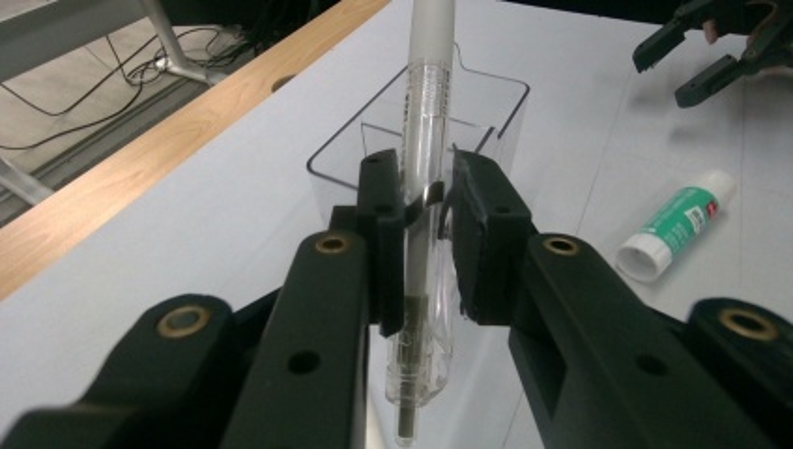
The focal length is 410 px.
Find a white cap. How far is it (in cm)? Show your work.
Location: (646, 253)
Edge pixels: (627, 240), (660, 273)
Size in the image = √((660 − 627)² + (273 − 240)²) = 47 px
True size ≈ 2.5 cm
Depth = focal length × true size / size in the image = 410 × 2.5 / 47 = 21.8 cm
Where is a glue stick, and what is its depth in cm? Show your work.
Location: (681, 219)
Edge pixels: (660, 207), (691, 239)
Size in the image = √((691 − 660)² + (239 − 207)²) = 45 px
True size ≈ 2.5 cm
Depth = focal length × true size / size in the image = 410 × 2.5 / 45 = 22.8 cm
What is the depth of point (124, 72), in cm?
173.3
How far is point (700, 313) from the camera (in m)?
0.065
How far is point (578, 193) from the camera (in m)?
0.287
